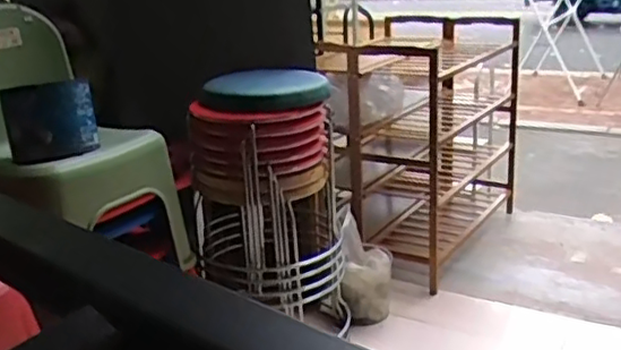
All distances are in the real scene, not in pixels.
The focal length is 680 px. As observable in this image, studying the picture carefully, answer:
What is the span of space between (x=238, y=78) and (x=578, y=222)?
147.4 centimetres

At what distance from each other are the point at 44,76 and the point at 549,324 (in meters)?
1.362

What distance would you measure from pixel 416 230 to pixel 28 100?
1.410 meters

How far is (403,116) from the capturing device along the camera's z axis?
209.3 centimetres

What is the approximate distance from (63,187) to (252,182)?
0.386 m

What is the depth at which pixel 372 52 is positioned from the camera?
1755 millimetres

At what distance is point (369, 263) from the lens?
1.786 meters

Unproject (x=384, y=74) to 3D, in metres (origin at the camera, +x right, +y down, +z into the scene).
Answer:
(0.206, -0.282, 1.914)

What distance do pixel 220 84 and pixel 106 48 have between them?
19.44 inches

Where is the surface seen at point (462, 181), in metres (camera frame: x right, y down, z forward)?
(0.481, 0.022, 2.174)

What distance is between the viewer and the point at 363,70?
185.9cm

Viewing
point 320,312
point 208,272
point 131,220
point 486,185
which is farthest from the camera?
point 486,185

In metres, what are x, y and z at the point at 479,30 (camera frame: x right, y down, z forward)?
(0.571, -0.491, 2.325)

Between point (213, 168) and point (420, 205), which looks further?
point (420, 205)

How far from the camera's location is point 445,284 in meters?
1.977

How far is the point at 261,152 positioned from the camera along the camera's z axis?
1381mm

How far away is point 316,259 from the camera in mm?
1524

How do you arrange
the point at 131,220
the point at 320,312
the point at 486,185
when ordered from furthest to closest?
1. the point at 486,185
2. the point at 320,312
3. the point at 131,220

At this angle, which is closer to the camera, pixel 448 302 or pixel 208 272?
pixel 208 272

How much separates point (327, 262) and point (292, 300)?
145 millimetres

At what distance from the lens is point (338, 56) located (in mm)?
1944

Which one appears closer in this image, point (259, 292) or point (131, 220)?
point (131, 220)

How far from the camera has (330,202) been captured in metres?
1.767
